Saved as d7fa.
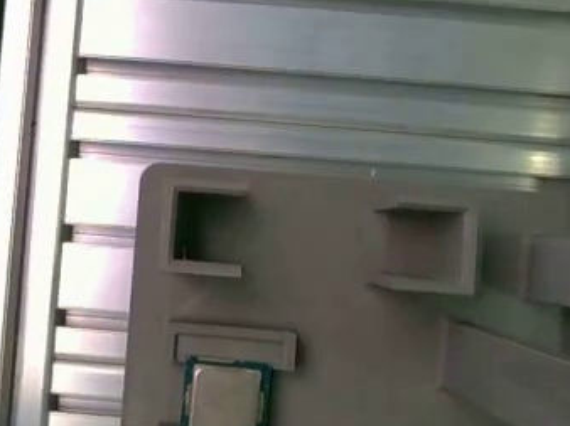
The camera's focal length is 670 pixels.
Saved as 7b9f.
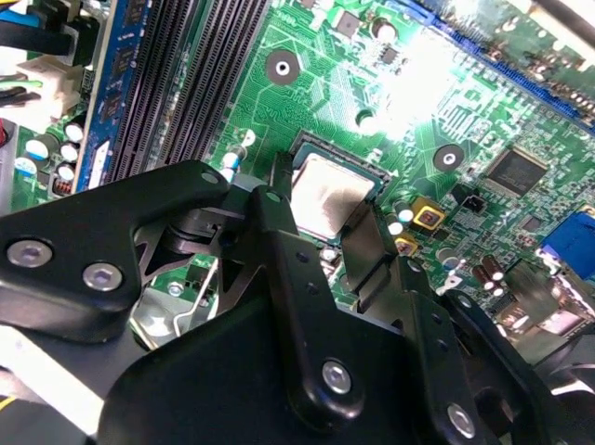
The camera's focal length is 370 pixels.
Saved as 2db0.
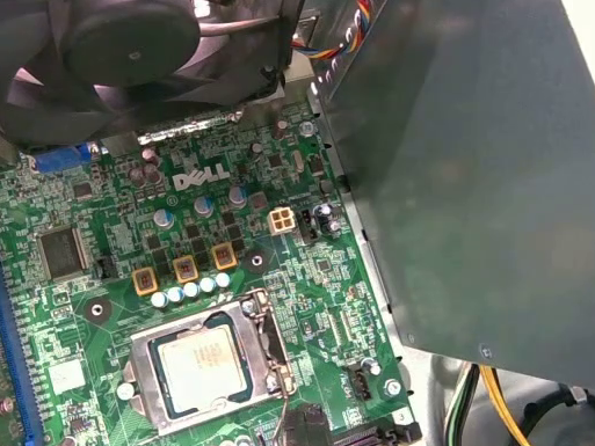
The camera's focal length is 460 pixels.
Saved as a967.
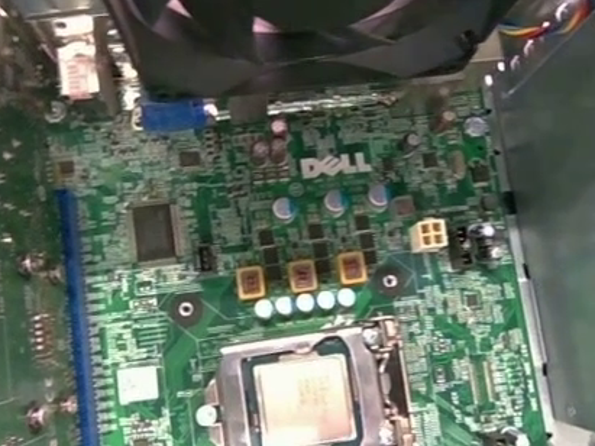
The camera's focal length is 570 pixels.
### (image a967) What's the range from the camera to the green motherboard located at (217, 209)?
Roughly 8.4 in

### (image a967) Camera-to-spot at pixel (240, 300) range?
Roughly 7.9 in

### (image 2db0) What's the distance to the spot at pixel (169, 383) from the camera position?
Roughly 7.7 in

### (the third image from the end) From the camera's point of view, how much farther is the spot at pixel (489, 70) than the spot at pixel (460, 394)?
Roughly 2.2 in

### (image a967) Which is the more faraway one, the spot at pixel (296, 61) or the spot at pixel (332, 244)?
The spot at pixel (332, 244)

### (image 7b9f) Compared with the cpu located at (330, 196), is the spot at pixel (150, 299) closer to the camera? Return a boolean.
False

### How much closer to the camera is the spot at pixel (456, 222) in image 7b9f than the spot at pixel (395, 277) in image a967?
1.9 in

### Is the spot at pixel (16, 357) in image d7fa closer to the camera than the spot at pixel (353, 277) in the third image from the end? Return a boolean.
False

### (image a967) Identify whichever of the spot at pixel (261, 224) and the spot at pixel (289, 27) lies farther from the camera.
The spot at pixel (261, 224)

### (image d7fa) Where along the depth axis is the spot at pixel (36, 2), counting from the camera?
Roughly 12.0 in

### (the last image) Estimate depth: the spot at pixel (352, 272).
Roughly 8.1 in

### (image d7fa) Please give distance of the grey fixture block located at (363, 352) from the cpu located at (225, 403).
Roughly 2.7 in

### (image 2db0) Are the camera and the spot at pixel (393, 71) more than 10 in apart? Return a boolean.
False

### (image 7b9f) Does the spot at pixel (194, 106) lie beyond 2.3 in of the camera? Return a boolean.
True

